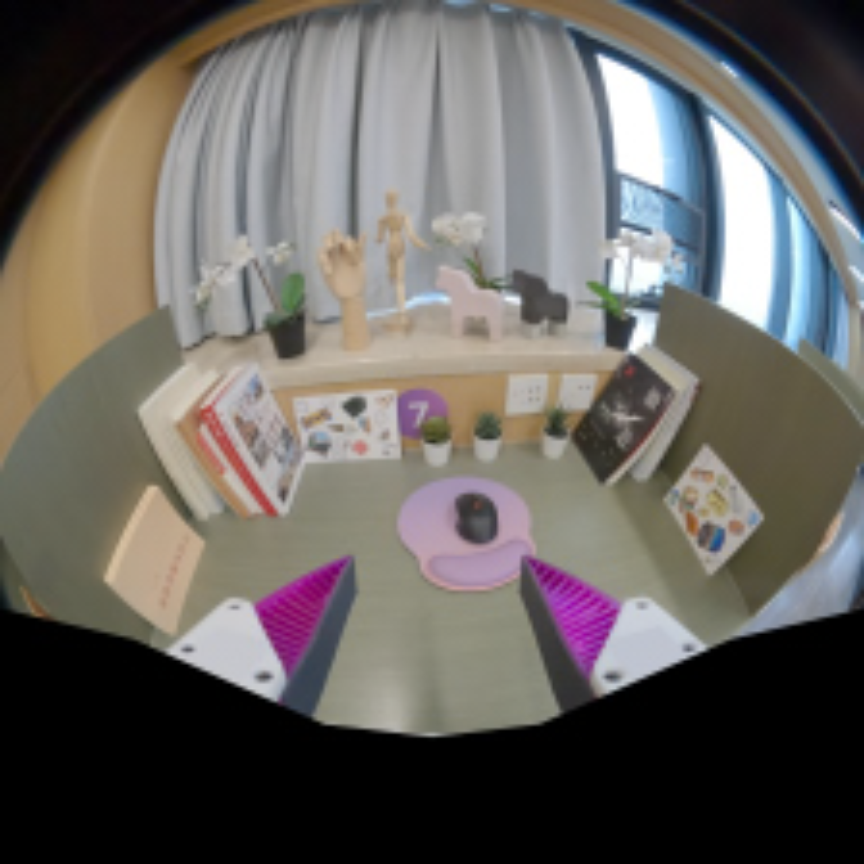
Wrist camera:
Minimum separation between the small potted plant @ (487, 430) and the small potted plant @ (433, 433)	2 inches
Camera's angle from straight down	55 degrees
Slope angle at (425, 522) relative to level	1 degree
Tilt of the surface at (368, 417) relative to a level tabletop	81 degrees
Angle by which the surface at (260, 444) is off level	78 degrees
